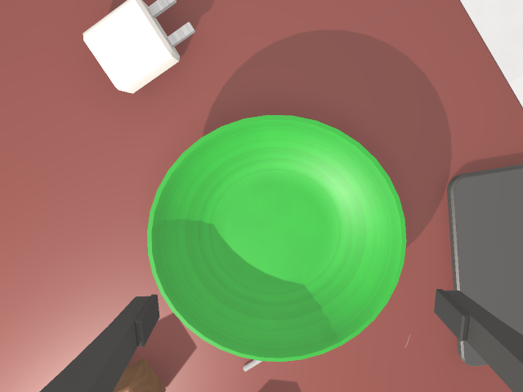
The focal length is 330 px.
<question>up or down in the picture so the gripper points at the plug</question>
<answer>up</answer>
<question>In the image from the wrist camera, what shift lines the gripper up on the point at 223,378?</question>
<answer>left 4.6 cm, then down 15.8 cm</answer>
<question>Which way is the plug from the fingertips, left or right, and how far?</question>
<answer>left 9.4 cm</answer>
